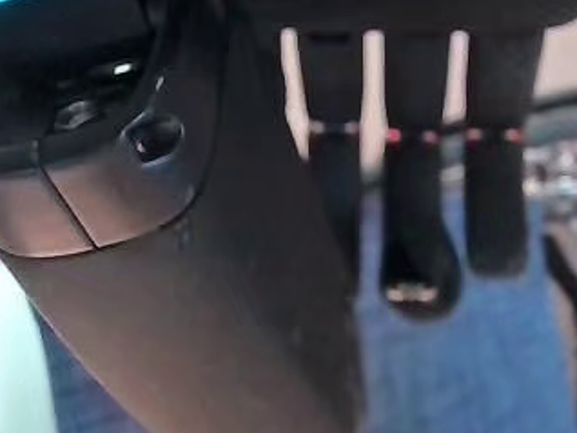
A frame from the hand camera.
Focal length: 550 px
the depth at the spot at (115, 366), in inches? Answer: 3.0 inches
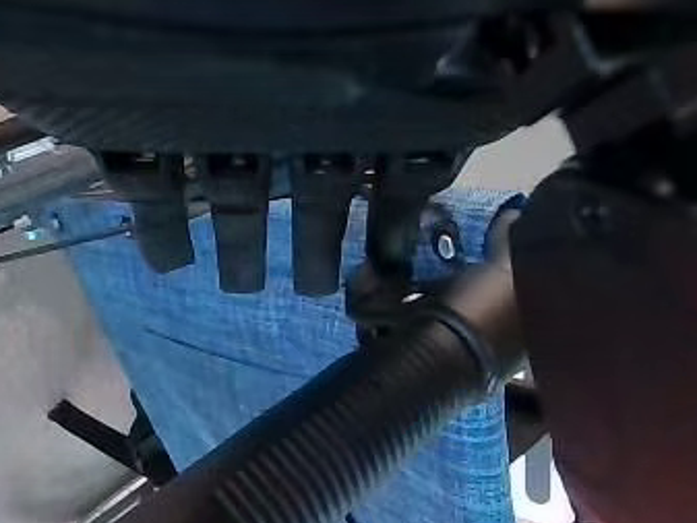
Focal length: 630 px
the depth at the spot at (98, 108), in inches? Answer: 2.6 inches
